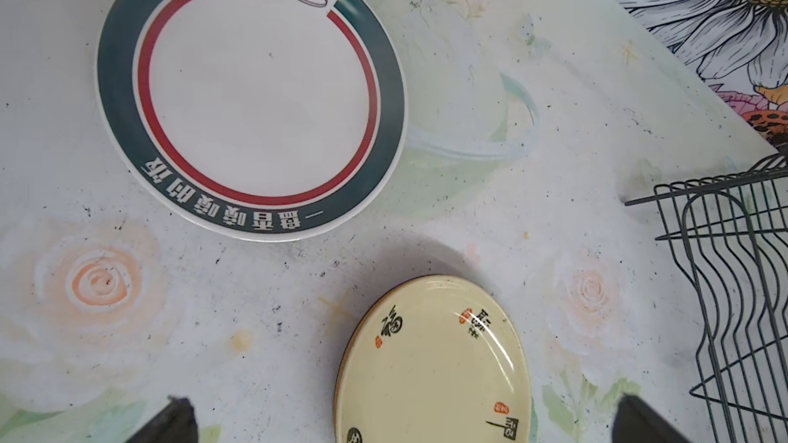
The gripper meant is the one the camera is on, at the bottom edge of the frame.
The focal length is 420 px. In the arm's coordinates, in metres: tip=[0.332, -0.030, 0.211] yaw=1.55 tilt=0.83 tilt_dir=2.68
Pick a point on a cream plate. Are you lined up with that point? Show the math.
Cream plate: at (433, 394)
Spot straight below the gripper: (268, 350)
Error right in the image: about 0.108 m
Error up in the image: about -0.030 m
Image right, in the arm's axes = (cos(yaw), sin(yaw)) = (cos(1.55), sin(1.55)) = (0.021, 1.000)
Image up, in the arm's axes = (-sin(yaw), cos(yaw)) = (-1.000, 0.021)
Move = error right * image right + error up * image up = 0.108 * (0.021, 1.000) + (-0.030) * (-1.000, 0.021) = (0.032, 0.107) m
Goal = tip + move = (0.332, -0.030) + (0.032, 0.107) = (0.364, 0.077) m
Distance to move = sqrt(0.032^2 + 0.107^2) = 0.112 m
Lined up (within 0.02 m)? 0.112 >= 0.02, so no
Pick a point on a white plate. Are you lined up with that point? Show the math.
White plate: at (253, 91)
Spot straight below the gripper: (268, 350)
Error right in the image: about -0.026 m
Error up in the image: about 0.147 m
Image right, in the arm's axes = (cos(yaw), sin(yaw)) = (cos(1.55), sin(1.55)) = (0.021, 1.000)
Image up, in the arm's axes = (-sin(yaw), cos(yaw)) = (-1.000, 0.021)
Move = error right * image right + error up * image up = -0.026 * (0.021, 1.000) + 0.147 * (-1.000, 0.021) = (-0.148, -0.023) m
Goal = tip + move = (0.332, -0.030) + (-0.148, -0.023) = (0.184, -0.053) m
Distance to move = sqrt((-0.148)^2 + (-0.023)^2) = 0.150 m
Lined up (within 0.02 m)? 0.150 >= 0.02, so no
